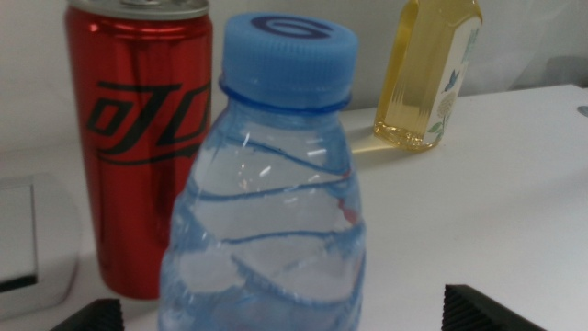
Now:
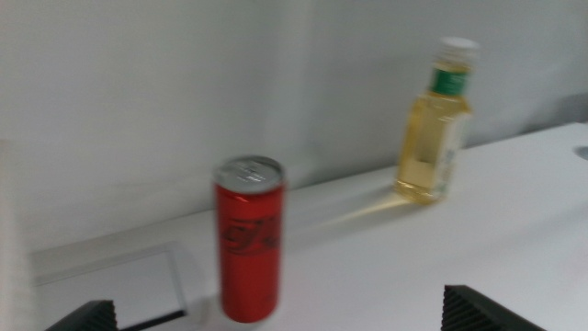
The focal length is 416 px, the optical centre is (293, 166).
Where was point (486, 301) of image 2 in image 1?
on the gripper
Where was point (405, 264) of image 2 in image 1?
[389, 224]
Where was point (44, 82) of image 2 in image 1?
out of view
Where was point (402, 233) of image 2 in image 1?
[384, 185]
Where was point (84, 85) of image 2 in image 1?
out of view
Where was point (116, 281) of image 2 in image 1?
out of view
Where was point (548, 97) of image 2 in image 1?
[544, 54]
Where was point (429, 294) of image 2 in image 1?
[425, 266]
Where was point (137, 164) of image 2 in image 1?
out of view
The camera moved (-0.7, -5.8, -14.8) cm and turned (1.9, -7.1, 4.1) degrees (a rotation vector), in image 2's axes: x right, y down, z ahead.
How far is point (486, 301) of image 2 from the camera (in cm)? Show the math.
Match in image 1: it moves with the camera, so can't triangulate
Depth ≈ 10.2 cm
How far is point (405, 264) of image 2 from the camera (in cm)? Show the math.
Match in image 1: (389, 224)
Lens distortion: small
Without the rotation = (389, 224) rotated by (-1.9, 7.1, -4.1) degrees = (450, 231)
Shift in x = 450 - 405 = 45 px
Pixels from centre = 450 - 293 = 157 px
Depth = (focal length * move right - pixels from centre * move ahead) / shift = (416 * (-0.7) - 157 * (-14.8)) / 45 = (-291.2 - (-2323.6)) / 45 = 2032.4 / 45 = 45.2 cm
